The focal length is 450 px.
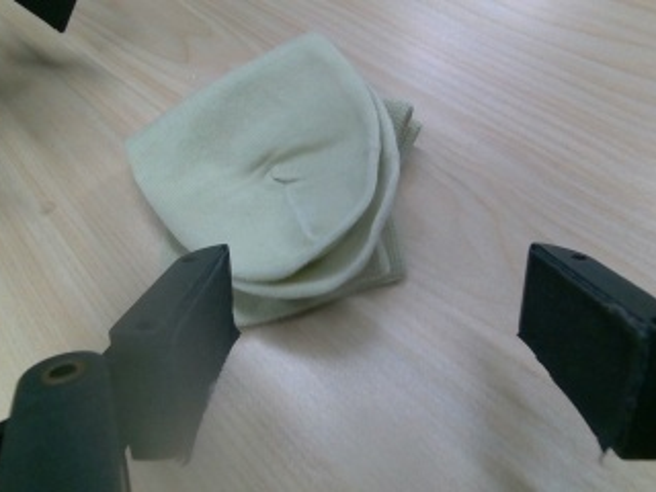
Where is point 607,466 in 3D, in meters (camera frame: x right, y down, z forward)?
(0.067, 0.053, 0.104)

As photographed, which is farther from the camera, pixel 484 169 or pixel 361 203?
pixel 484 169

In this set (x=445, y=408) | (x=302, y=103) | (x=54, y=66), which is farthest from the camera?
(x=54, y=66)

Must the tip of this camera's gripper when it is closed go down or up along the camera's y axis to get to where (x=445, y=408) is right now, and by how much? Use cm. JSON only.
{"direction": "down", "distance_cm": 3.6}

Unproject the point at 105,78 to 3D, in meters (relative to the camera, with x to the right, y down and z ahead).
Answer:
(-0.104, -0.079, 0.210)

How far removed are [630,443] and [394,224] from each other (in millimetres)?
92

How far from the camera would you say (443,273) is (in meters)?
0.137

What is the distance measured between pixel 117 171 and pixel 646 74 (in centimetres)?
21.6

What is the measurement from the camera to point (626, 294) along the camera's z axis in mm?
71

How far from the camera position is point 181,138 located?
149mm

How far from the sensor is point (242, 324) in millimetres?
130

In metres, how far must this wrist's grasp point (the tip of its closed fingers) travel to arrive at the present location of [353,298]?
0.025

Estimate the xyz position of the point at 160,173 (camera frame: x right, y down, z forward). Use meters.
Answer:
(-0.054, -0.023, 0.145)

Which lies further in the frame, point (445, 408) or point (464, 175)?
point (464, 175)

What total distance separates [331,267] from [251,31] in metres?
0.159

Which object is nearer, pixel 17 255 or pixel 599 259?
pixel 599 259

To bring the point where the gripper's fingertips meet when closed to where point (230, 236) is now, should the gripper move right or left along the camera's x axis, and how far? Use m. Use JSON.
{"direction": "left", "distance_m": 0.040}

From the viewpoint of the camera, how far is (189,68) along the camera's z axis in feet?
0.684

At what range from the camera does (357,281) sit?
129mm

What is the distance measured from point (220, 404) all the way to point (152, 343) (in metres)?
0.067

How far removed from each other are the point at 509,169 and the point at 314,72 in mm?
76

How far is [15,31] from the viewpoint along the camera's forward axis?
0.796 feet

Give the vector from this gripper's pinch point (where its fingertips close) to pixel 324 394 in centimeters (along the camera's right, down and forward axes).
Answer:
(-1.2, 3.4, 0.8)

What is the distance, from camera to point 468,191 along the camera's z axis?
0.503 feet

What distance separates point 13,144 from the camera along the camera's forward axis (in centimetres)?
19.0

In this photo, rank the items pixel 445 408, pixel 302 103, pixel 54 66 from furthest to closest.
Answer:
pixel 54 66 > pixel 302 103 > pixel 445 408

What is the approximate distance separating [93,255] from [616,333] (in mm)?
152
